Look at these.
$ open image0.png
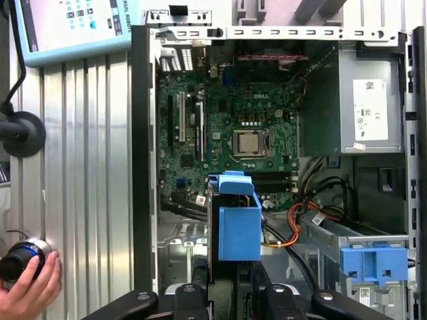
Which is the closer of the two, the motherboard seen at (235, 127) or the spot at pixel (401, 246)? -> the spot at pixel (401, 246)
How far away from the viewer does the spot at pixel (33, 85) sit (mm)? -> around 483 millimetres
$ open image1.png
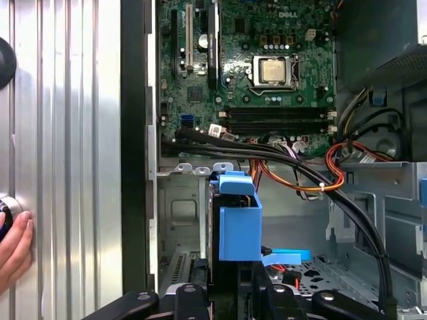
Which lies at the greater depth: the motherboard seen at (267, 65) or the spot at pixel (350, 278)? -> the motherboard seen at (267, 65)
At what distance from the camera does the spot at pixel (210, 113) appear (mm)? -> around 368 millimetres
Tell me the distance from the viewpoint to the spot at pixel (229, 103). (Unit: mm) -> around 371 millimetres
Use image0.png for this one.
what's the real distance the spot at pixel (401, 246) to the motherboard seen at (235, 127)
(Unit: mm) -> around 295 millimetres
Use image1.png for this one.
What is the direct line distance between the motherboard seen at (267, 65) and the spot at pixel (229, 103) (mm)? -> around 75 millimetres
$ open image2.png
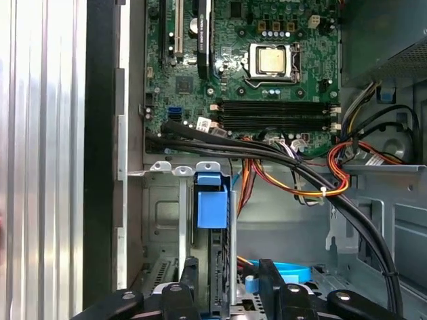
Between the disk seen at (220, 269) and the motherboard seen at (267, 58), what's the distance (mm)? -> around 258 millimetres
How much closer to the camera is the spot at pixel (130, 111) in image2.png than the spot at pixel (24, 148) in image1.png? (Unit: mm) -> 95 millimetres
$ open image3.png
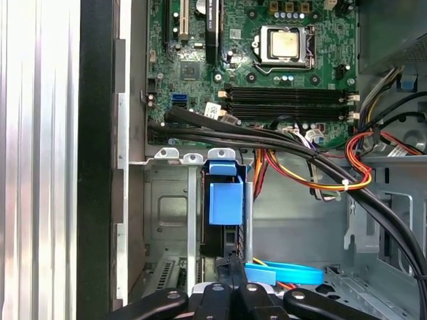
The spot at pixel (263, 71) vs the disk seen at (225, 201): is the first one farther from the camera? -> yes
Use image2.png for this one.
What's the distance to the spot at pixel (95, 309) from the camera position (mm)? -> around 88 millimetres
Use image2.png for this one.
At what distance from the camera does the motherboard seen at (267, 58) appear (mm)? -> around 336 millimetres
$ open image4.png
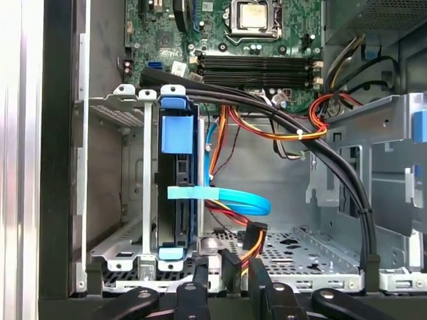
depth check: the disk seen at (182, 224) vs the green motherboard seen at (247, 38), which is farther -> the green motherboard
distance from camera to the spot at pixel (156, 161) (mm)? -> around 195 millimetres
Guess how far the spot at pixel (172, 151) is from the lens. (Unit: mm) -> around 187 millimetres
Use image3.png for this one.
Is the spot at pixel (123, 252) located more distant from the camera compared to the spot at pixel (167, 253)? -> no
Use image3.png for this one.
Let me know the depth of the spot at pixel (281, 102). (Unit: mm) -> around 309 millimetres
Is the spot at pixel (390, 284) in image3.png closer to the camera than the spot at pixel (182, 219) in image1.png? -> yes
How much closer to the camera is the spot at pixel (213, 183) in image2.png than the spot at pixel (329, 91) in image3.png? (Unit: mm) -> 119 millimetres
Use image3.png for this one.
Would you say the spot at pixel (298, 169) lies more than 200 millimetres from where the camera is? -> yes
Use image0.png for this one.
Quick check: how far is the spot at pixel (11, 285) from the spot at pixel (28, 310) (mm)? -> around 53 millimetres
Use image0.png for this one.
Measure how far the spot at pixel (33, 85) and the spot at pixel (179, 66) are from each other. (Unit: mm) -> around 274 millimetres
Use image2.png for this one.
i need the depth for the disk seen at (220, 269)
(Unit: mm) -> around 198 millimetres
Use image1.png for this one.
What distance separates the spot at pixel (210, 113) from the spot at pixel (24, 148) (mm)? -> around 269 millimetres
